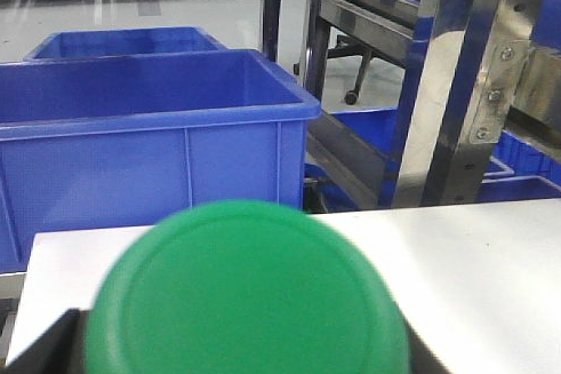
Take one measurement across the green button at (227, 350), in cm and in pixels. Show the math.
True span ≈ 4.5 cm
Edge pixels: (86, 350), (407, 350)
Apparent span = 407 - 86 = 321 px
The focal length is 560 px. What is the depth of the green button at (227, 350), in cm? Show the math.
Depth = focal length * true span / apparent span = 560 * 4.5 / 321 = 7.9 cm
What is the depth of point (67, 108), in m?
0.87
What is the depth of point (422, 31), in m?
0.57
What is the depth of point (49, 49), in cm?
112.3
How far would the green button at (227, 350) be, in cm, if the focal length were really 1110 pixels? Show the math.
Depth = focal length * true span / apparent span = 1110 * 4.5 / 321 = 15.6 cm
